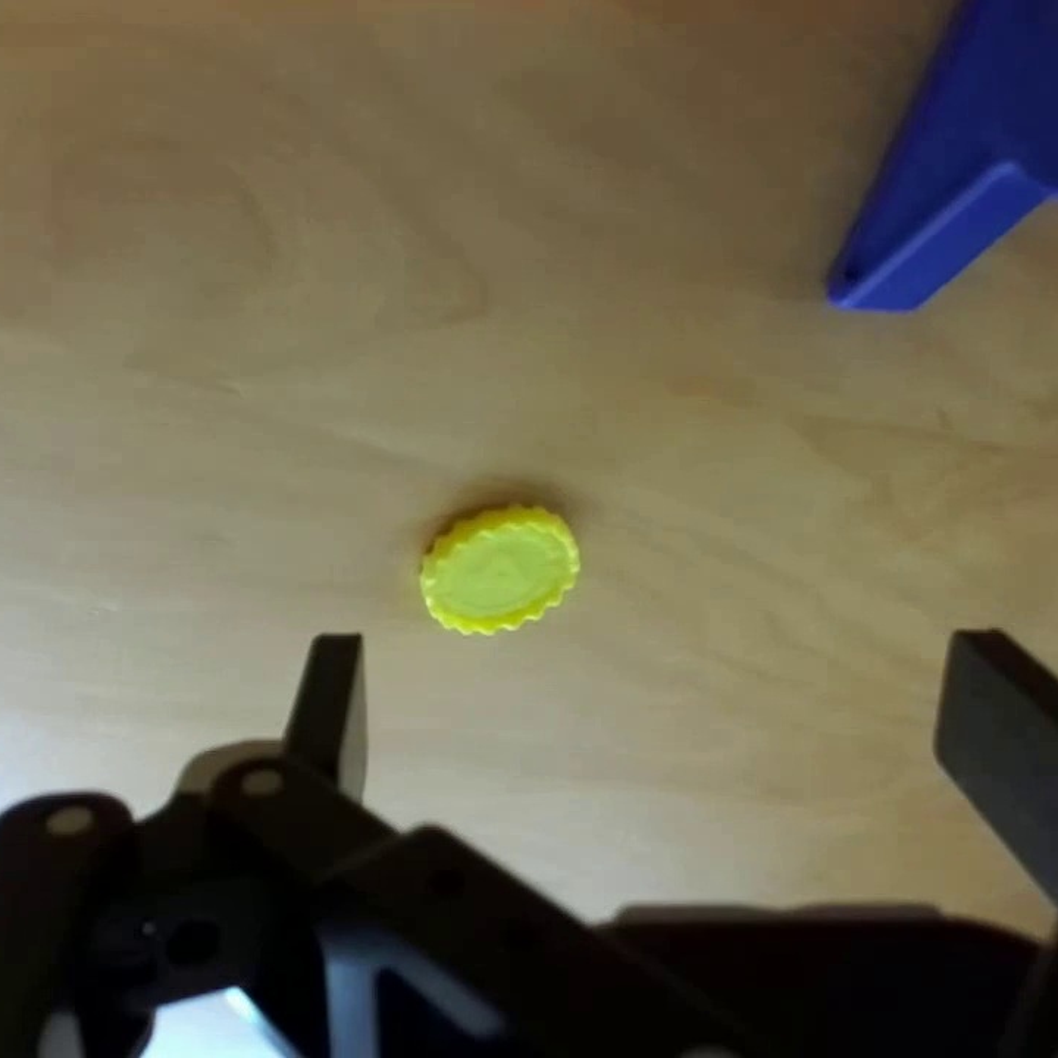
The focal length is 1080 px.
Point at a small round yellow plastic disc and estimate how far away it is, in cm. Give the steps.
Pixel: (501, 570)
Endpoints: (419, 581), (580, 556)
Size in pixels = sqrt((580 - 419)^2 + (581 - 556)^2) = 163 px
True size ≈ 3.2 cm
Distance = focal length * true size / size in pixels = 1080 * 3.2 / 163 = 21.2 cm
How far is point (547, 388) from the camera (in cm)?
18.6
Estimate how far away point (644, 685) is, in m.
0.263
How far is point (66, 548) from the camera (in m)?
0.182
